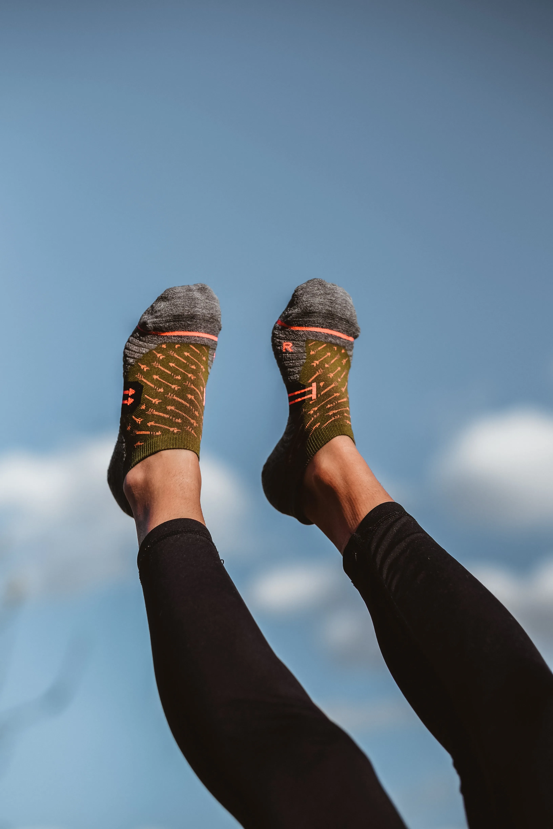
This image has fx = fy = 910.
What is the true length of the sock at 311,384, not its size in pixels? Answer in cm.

21.5 cm

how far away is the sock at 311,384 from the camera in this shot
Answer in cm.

81.7 cm

